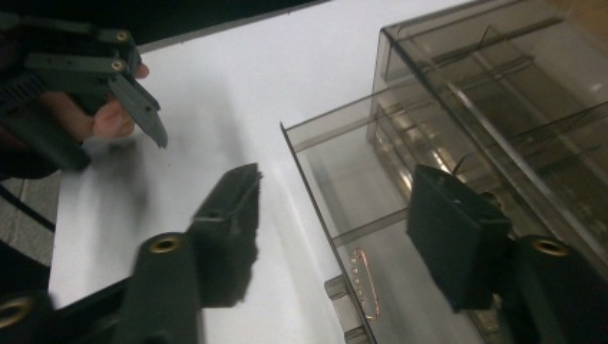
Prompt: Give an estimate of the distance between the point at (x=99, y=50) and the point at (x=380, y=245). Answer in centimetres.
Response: 21.3

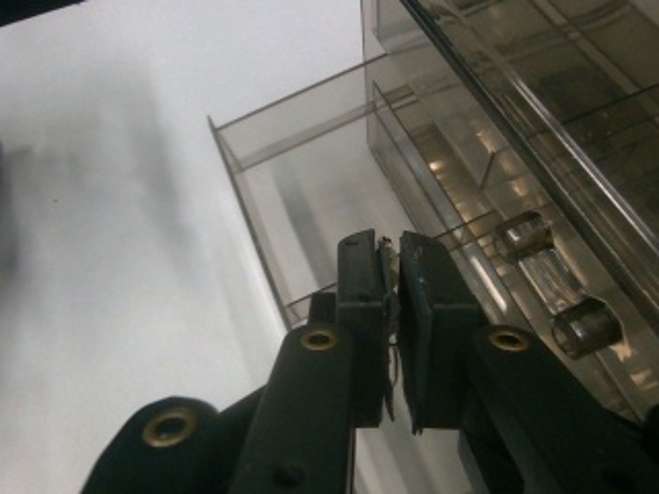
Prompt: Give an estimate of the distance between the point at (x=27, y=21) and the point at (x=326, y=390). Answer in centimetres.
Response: 36.6

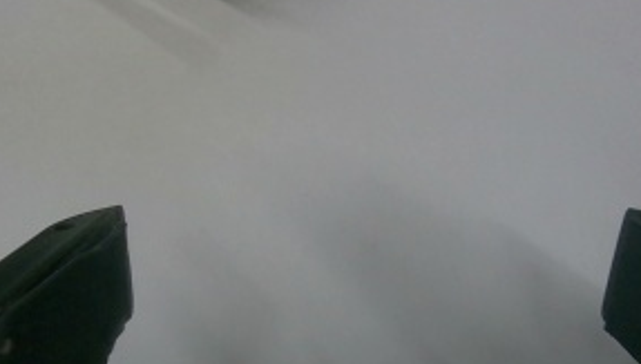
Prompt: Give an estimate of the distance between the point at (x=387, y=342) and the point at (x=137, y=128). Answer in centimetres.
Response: 12.9

